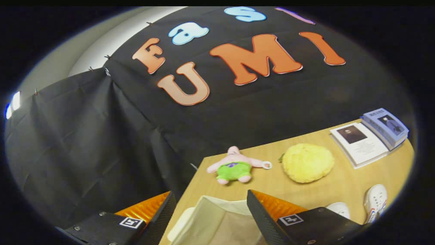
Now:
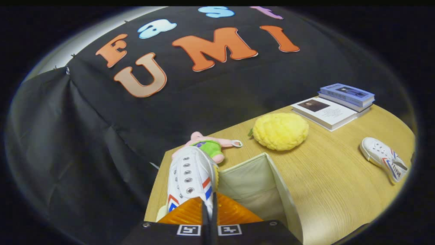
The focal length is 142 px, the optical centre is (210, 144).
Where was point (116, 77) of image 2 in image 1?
[159, 84]
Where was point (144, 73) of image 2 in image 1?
[186, 83]
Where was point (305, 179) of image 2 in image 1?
hidden
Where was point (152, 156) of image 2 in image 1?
[192, 158]
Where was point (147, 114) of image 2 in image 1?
[191, 121]
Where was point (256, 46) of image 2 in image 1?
[300, 57]
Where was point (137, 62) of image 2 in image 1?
[177, 70]
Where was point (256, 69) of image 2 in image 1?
[301, 85]
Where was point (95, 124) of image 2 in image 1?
[140, 125]
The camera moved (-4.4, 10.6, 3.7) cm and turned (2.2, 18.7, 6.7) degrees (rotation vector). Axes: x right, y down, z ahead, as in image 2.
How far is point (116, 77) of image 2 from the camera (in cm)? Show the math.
Same point in image 1: (159, 84)
Lens distortion: too large to triangulate
Depth ≈ 62.9 cm
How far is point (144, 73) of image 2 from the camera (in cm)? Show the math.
Same point in image 1: (186, 83)
Lens distortion: too large to triangulate
Depth ≈ 64.3 cm
